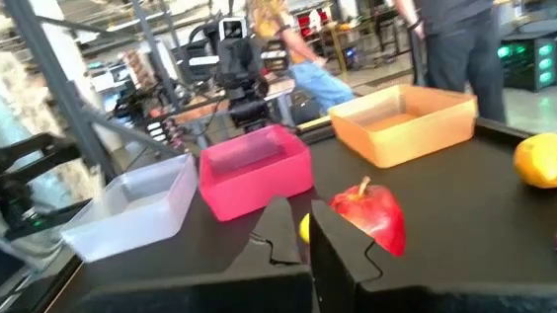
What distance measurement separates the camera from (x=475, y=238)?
319 mm

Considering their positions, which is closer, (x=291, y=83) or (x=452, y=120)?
(x=452, y=120)

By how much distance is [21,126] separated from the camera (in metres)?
2.639

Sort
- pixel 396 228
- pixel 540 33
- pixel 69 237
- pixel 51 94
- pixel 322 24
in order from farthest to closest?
pixel 322 24
pixel 540 33
pixel 51 94
pixel 69 237
pixel 396 228

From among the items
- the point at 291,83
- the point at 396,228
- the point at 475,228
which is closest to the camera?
the point at 396,228

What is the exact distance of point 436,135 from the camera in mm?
521

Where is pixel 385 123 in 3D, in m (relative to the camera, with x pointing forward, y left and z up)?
(0.740, -0.246, 0.075)

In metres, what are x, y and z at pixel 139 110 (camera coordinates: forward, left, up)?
(2.690, 1.163, 0.390)

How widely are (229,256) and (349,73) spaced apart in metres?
4.922

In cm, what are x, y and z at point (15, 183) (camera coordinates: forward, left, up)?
(72.4, 60.1, -6.1)

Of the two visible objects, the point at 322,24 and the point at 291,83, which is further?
the point at 322,24

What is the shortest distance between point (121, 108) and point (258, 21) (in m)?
1.342

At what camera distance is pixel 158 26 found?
3.880 meters

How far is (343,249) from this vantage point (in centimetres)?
7.9

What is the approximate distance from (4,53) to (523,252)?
3.627 metres

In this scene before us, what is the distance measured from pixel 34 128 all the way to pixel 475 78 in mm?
3336

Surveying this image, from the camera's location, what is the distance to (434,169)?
47.5 centimetres

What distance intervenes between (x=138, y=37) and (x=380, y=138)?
415.9 cm

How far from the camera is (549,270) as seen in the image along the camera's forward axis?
10.28 inches

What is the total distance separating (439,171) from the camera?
46.4cm

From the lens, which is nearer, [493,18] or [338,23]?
[493,18]

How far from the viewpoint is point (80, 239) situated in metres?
0.510

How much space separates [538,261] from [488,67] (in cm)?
165.7
